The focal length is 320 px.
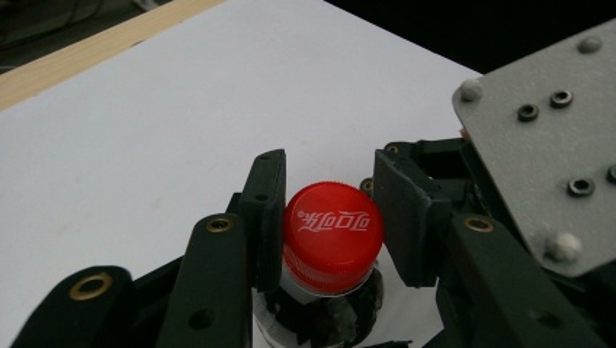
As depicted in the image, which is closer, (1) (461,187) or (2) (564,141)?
(2) (564,141)

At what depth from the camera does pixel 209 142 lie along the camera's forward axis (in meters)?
0.327

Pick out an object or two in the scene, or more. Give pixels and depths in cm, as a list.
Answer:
- red cap (333, 235): 8.7 cm

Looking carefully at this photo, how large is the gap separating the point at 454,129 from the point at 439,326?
21.6 centimetres

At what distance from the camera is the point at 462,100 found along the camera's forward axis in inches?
3.53

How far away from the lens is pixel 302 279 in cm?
9.3

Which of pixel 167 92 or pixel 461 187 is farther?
pixel 167 92

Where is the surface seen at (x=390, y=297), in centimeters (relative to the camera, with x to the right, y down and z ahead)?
(6.6, 10.0, 25.3)

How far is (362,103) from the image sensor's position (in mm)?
374

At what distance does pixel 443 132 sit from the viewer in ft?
1.167

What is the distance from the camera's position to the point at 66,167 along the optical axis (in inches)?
11.78

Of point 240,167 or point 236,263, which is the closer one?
point 236,263

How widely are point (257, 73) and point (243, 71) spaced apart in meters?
0.018

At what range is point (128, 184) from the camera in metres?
0.293

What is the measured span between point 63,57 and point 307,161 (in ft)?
1.182

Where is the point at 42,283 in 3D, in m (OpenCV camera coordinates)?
(-0.205, 0.084, 0.241)

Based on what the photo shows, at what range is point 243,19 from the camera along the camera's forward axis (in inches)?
17.78

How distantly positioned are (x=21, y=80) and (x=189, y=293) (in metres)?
0.472
